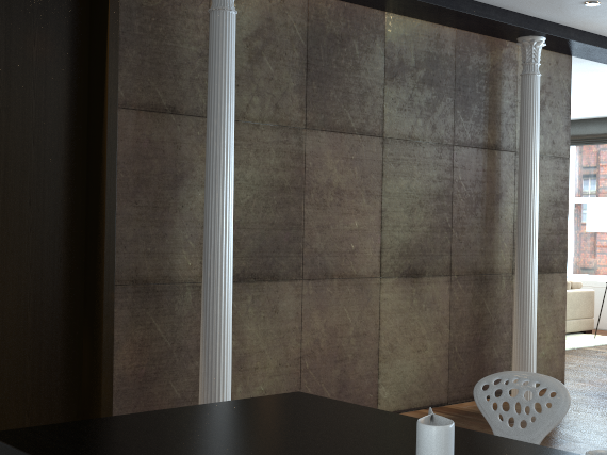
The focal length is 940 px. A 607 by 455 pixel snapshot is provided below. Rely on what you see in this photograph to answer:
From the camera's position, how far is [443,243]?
7161 mm

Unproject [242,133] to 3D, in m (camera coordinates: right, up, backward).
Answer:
(-0.38, 0.59, -5.96)

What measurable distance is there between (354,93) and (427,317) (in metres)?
1.78

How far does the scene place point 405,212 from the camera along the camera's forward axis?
6.89m

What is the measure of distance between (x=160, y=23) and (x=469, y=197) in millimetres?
2922

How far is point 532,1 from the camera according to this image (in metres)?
6.67

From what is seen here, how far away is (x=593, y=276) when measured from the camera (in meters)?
13.4

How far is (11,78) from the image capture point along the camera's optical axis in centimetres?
528

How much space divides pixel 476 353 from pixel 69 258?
3423mm

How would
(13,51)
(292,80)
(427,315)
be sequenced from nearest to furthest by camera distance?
(13,51), (292,80), (427,315)

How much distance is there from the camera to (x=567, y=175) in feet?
26.8

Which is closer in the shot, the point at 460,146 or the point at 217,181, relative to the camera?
the point at 217,181

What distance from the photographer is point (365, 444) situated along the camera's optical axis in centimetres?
272

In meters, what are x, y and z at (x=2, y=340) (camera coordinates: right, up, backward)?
(-1.63, -0.62, -5.26)

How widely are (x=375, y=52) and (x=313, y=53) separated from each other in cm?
57

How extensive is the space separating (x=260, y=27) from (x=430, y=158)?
1762 millimetres

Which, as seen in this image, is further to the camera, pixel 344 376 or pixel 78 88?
pixel 344 376

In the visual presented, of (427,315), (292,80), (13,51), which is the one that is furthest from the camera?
(427,315)

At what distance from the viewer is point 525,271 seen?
738cm

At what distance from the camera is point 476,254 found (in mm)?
7410

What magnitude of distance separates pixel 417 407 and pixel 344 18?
9.46ft

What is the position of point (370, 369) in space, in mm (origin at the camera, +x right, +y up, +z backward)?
(474, -1007, -6689)
